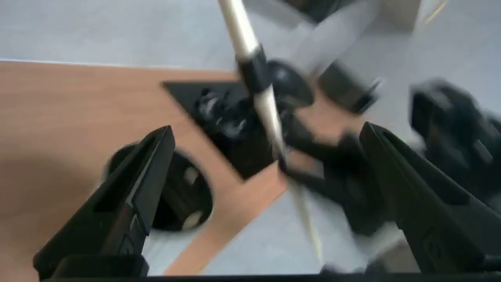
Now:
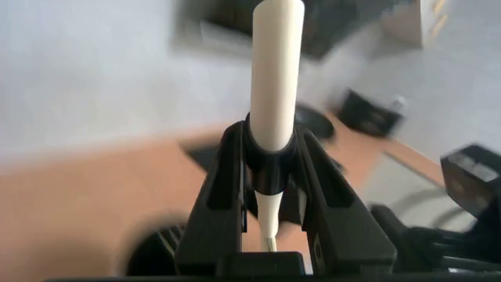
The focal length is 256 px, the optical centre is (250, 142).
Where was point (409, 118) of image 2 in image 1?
[382, 97]
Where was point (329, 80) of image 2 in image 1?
[319, 46]
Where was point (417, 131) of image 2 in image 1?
[388, 113]
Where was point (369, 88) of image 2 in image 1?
[355, 63]
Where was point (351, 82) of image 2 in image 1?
[340, 53]
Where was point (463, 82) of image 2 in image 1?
[440, 74]
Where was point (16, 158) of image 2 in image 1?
out of view
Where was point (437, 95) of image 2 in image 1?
[414, 81]
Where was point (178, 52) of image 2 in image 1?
out of view
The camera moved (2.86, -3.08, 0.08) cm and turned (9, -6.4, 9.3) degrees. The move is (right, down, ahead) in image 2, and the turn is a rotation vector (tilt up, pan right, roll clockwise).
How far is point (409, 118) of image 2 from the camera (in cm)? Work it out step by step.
Match in image 1: (382, 97)
Lens distortion: small
With the camera's turn undone = (382, 97) rotated by (-9, 6.4, -9.3) degrees = (411, 112)
Parallax in y = 112 - 118 = -6 px, too small to triangulate
Estimated depth ≈ 176.9 cm
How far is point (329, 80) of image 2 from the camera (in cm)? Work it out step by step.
Match in image 1: (319, 46)
Lens distortion: small
With the camera's turn undone = (319, 46) rotated by (-9, 6.4, -9.3) degrees = (333, 75)
Parallax in y = 75 - 80 = -5 px, too small to triangulate
Estimated depth ≈ 153.8 cm
